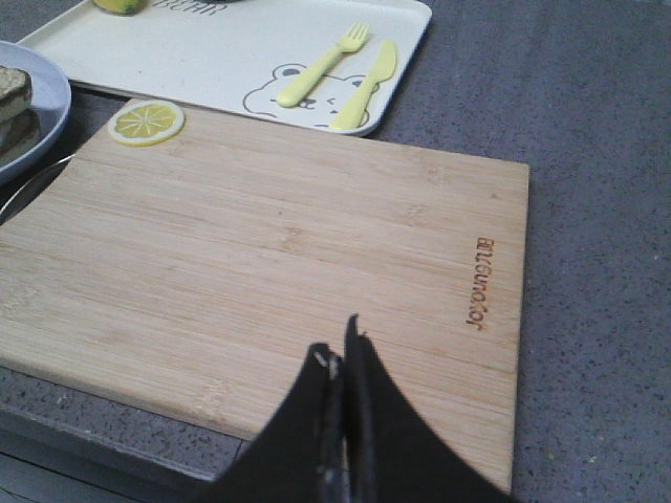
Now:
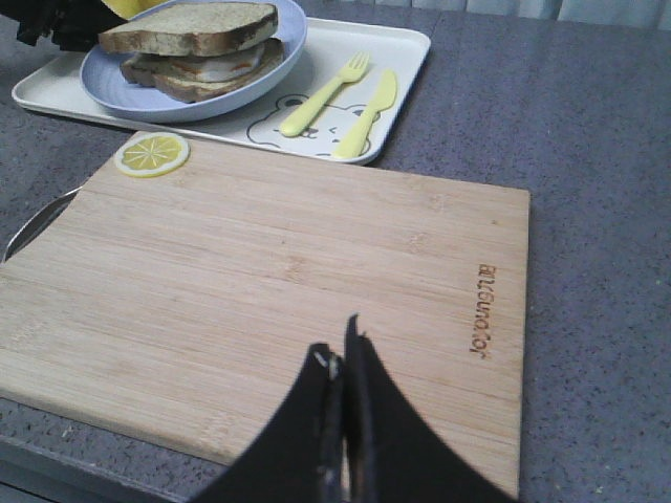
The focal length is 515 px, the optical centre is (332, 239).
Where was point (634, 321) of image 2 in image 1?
[631, 295]
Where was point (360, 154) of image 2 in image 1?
[358, 126]
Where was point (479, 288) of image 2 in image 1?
[477, 261]
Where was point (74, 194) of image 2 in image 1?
[67, 162]
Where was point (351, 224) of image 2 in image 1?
[349, 196]
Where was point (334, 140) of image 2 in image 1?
[333, 111]
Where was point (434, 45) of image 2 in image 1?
[435, 16]
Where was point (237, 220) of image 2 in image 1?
[233, 190]
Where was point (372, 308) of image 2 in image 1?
[370, 280]
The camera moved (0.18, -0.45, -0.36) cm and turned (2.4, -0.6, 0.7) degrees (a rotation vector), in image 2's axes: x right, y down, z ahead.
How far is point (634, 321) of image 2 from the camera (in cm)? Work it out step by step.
Same point in image 1: (631, 295)
Lens distortion: small
Without the rotation = (631, 295) rotated by (-2.4, 0.6, -0.7) degrees = (641, 314)
Parallax in x = 641 − 634 = 7 px, too small to triangulate
Depth by eye ≈ 31.9 cm
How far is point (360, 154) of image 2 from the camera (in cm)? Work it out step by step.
Same point in image 1: (358, 126)
Lens distortion: small
Without the rotation = (358, 126) rotated by (-2.4, 0.6, -0.7) degrees = (362, 148)
Parallax in y = 148 − 154 = -6 px, too small to triangulate
Depth by eye ≈ 43.7 cm
